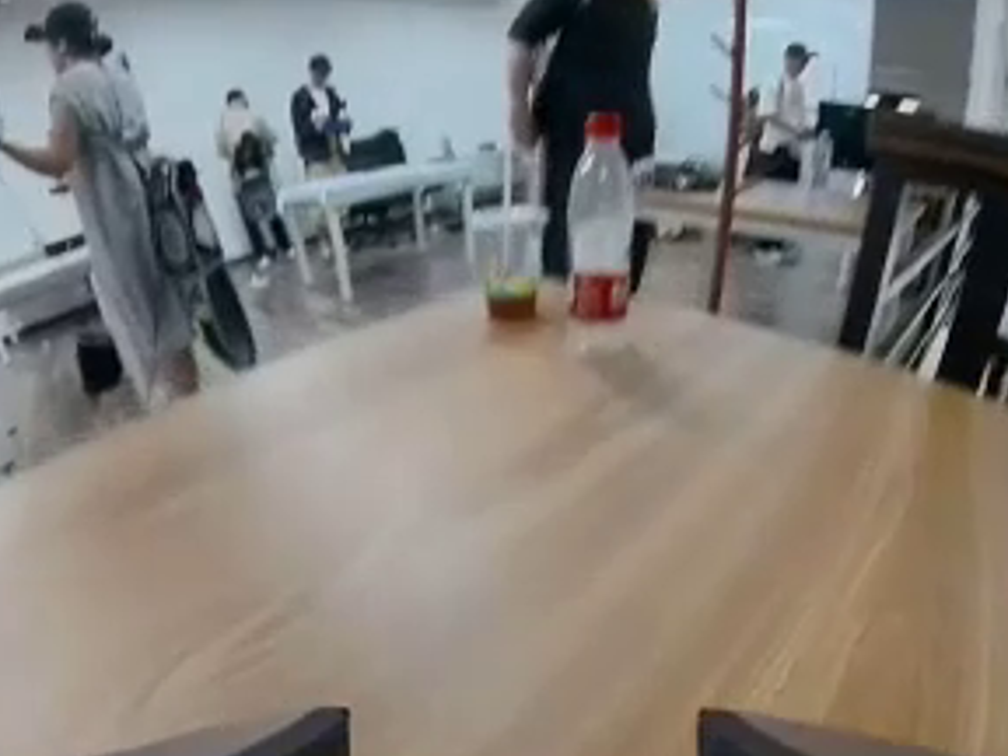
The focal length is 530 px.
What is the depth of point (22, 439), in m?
2.733
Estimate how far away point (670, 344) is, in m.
0.572
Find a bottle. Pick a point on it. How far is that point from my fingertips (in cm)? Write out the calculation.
Where the fingertips would meet: at (480, 711), depth ≈ 10.7 cm
Bottle: at (607, 183), depth ≈ 45.8 cm
Ahead = object depth - fingertip depth = 45.8 - 10.7 = 35.1 cm
Right of the fingertips ≈ 9.4 cm
Down from the fingertips ≈ -31.2 cm
Distance = √(ahead² + right² + down²) = √(35.1² + 9.4² + (-31.2)²) = 47.9 cm
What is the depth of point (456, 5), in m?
5.368
